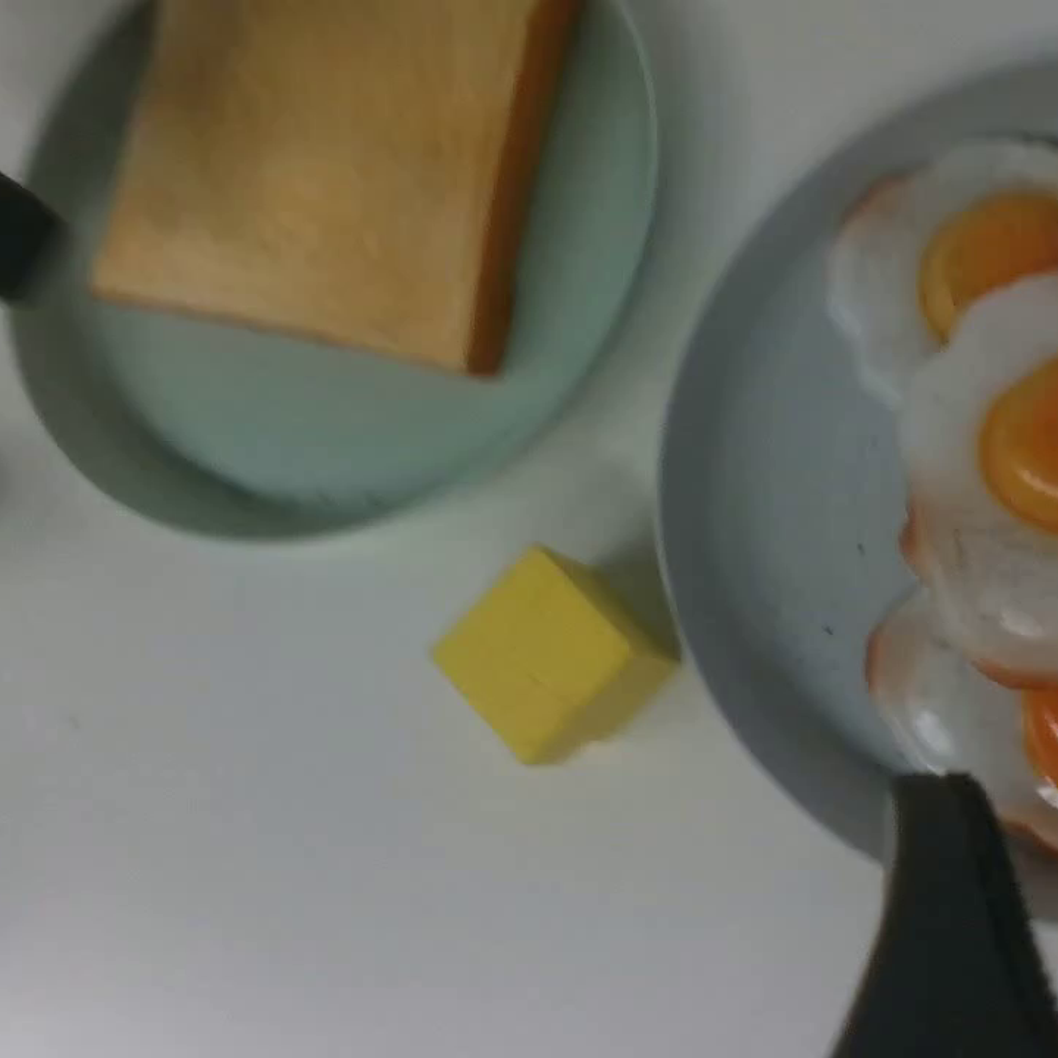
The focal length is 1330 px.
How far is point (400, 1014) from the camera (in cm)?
31.6
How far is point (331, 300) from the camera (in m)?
0.34
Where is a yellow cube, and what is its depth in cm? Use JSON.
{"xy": [556, 666], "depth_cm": 28.2}
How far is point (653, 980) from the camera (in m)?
0.30
